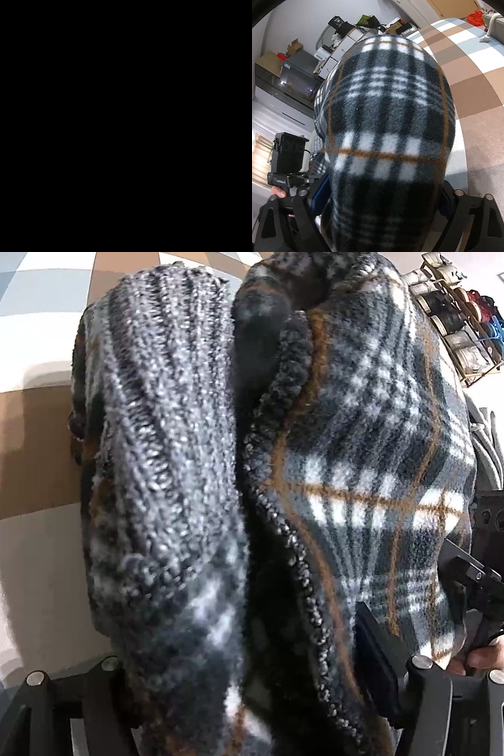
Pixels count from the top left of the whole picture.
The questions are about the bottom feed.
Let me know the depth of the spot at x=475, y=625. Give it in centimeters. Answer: Roughly 16.4 centimeters.
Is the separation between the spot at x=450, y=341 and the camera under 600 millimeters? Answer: no
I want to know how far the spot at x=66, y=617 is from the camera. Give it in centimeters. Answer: Roughly 8.3 centimeters from the viewpoint.
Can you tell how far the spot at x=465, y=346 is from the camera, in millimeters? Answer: Approximately 947 millimeters.
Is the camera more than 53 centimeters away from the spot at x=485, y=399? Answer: yes
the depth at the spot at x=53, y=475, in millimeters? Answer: Looks like 96 millimeters.
